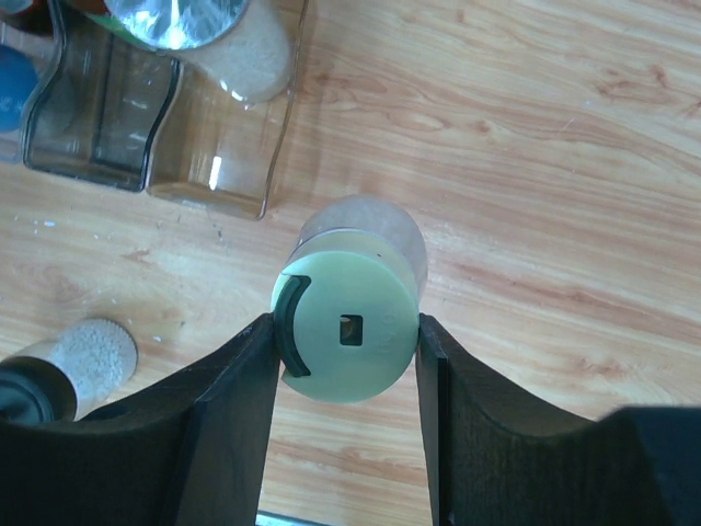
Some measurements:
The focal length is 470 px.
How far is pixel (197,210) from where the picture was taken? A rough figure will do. 15 in.
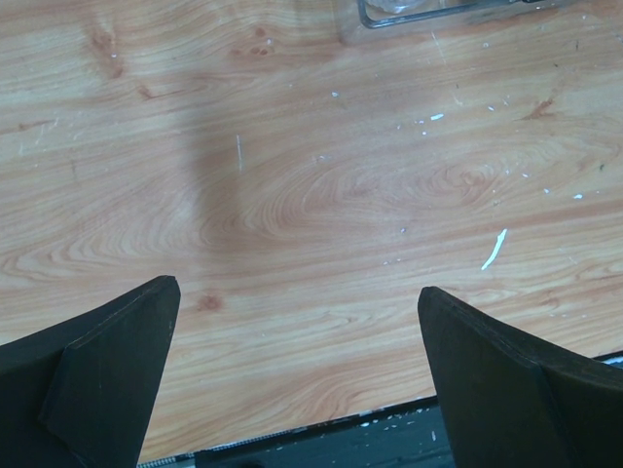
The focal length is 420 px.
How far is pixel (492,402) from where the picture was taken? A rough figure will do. 4 in.
